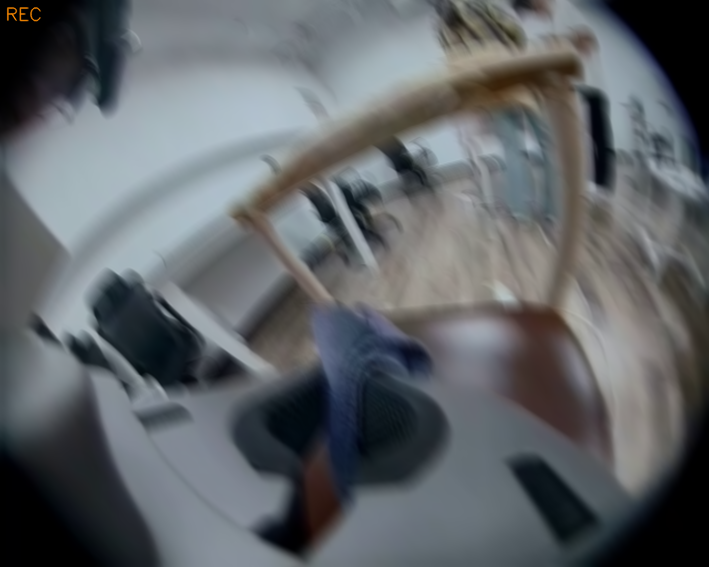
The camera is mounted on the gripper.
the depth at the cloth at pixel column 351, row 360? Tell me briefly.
Somewhere near 8.7 cm.

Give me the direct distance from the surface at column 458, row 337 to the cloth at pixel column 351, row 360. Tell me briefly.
Just about 16.3 cm.

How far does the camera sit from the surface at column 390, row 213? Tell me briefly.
Roughly 200.5 cm.

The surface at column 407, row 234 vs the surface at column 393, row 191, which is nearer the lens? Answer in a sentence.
The surface at column 407, row 234 is in front.

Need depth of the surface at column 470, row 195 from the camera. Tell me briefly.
Roughly 135.4 cm from the viewpoint.

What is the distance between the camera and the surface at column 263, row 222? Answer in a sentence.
The depth is 20.4 cm.

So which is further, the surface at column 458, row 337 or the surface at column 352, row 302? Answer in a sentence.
The more distant is the surface at column 352, row 302.

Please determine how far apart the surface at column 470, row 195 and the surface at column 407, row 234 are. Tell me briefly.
Looks like 86.6 cm.

